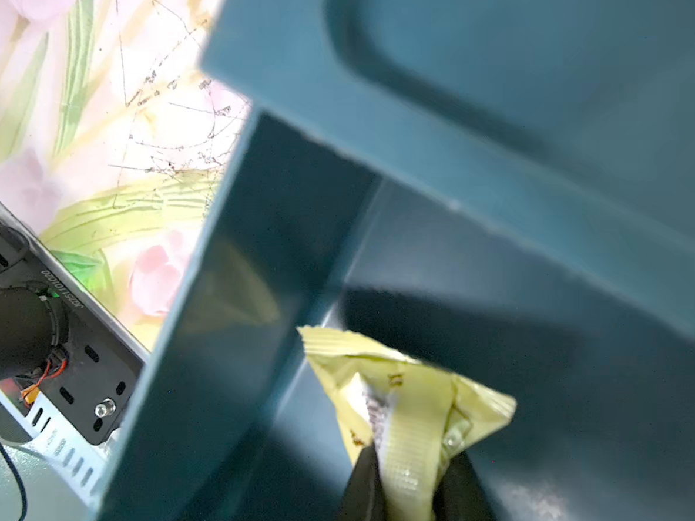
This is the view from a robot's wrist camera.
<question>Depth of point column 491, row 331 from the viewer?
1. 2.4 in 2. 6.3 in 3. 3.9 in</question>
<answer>3. 3.9 in</answer>
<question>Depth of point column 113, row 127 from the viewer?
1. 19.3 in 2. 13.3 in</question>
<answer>2. 13.3 in</answer>
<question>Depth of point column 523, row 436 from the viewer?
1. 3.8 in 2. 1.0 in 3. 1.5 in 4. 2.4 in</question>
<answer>1. 3.8 in</answer>
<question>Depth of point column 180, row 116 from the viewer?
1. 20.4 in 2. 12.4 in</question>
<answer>2. 12.4 in</answer>
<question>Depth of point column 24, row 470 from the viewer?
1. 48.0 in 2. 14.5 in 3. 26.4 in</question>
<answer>2. 14.5 in</answer>
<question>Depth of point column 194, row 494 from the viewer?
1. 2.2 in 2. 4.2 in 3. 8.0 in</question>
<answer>2. 4.2 in</answer>
